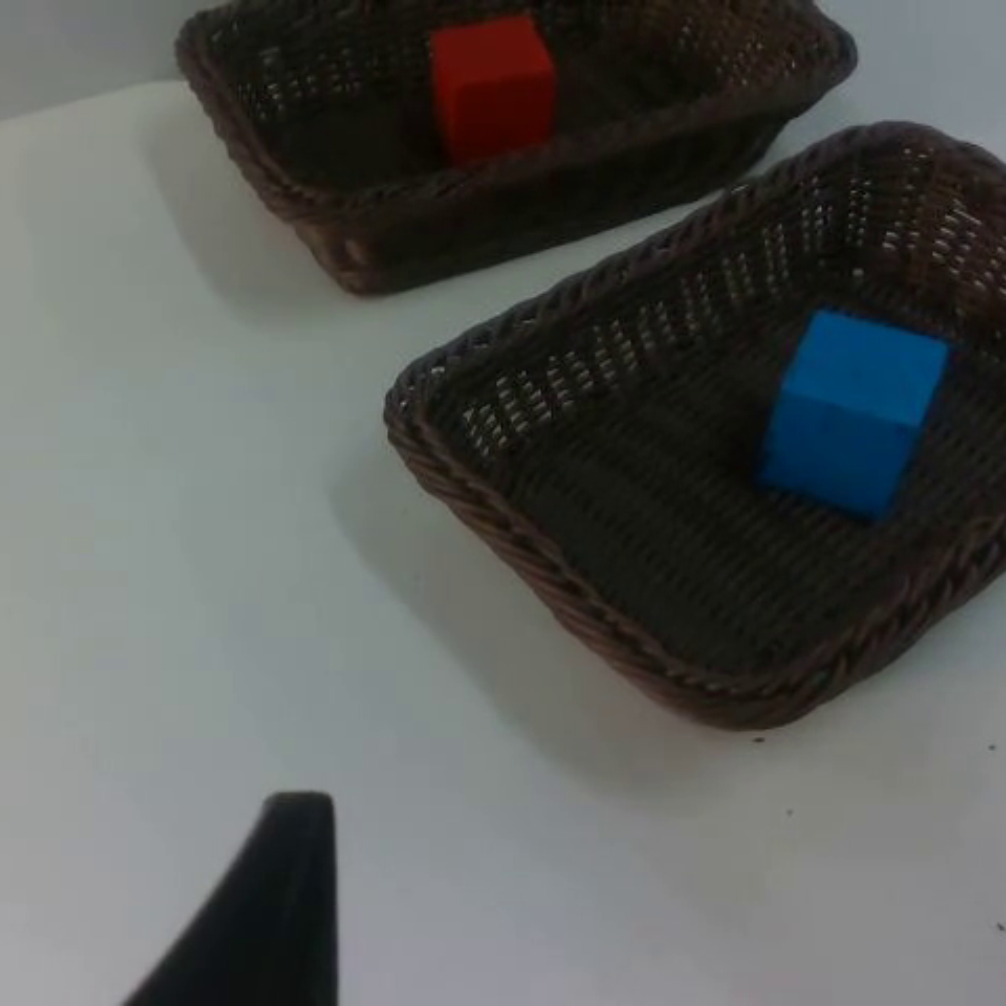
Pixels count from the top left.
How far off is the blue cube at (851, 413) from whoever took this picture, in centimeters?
45.9 cm
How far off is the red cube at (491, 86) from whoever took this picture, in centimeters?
60.1 cm
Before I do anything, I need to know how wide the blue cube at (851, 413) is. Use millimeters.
49 mm
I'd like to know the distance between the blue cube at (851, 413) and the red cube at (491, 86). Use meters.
0.245 m
